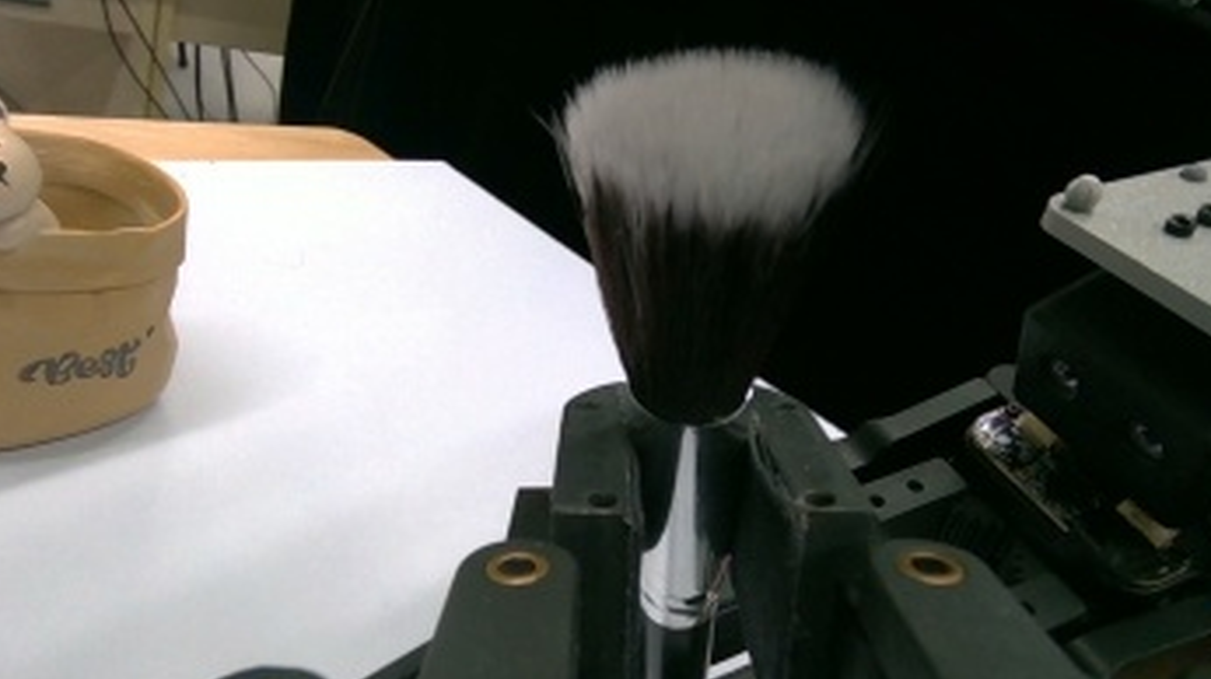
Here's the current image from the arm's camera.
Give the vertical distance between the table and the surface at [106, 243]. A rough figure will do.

74 millimeters

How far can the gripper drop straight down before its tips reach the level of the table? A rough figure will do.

143 millimeters

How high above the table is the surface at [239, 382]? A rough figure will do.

0 millimeters

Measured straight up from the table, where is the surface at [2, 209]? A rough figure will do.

86 millimeters

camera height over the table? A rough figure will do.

201 millimeters

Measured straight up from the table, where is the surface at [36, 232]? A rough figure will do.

78 millimeters

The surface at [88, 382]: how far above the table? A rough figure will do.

27 millimeters

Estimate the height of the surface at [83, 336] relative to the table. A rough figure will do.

44 millimeters

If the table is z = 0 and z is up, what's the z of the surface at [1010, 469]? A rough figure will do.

144 millimeters

